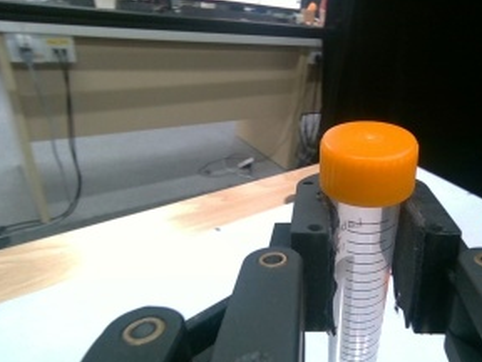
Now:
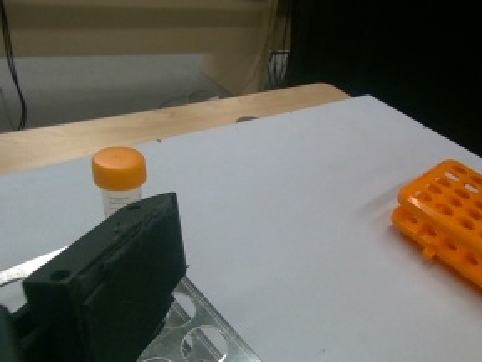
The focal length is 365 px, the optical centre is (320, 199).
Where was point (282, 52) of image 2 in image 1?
[312, 113]
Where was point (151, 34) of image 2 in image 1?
[193, 107]
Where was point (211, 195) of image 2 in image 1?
hidden
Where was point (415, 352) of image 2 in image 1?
out of view
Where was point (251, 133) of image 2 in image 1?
hidden
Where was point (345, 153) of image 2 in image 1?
hidden
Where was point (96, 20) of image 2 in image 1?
[145, 99]
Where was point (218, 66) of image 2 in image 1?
[252, 129]
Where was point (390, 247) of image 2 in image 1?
hidden
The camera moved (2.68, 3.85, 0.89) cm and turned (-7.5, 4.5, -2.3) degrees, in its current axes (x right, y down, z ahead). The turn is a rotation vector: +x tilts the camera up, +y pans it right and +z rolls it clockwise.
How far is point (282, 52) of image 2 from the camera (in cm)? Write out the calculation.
Same point in image 1: (312, 113)
Lens distortion: small
With the camera's turn undone = (312, 113) rotated by (7.5, -4.5, 2.3) degrees = (287, 59)
Disparity in y = 59 − 52 = 7 px, too small to triangulate
Estimated depth ≈ 181.3 cm
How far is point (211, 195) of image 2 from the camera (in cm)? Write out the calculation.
Same point in image 1: hidden, so can't triangulate
Estimated depth ≈ 34.8 cm
